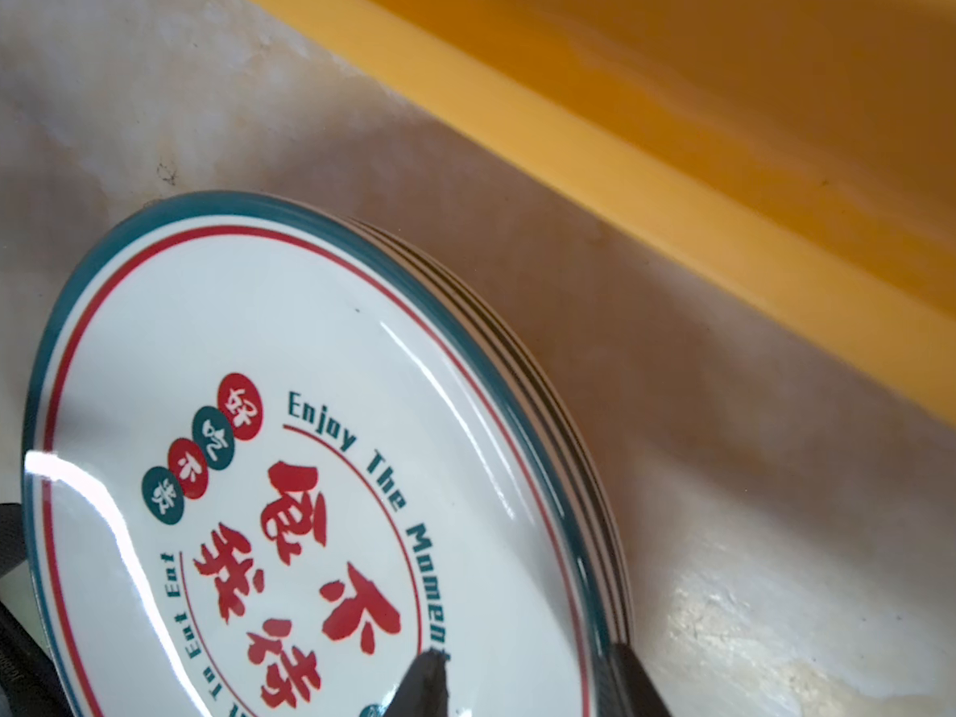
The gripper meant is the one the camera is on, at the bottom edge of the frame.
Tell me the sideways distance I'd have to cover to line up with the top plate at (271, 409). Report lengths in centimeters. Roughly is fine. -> Left: 7 cm
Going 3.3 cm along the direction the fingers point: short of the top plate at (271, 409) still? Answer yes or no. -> Yes
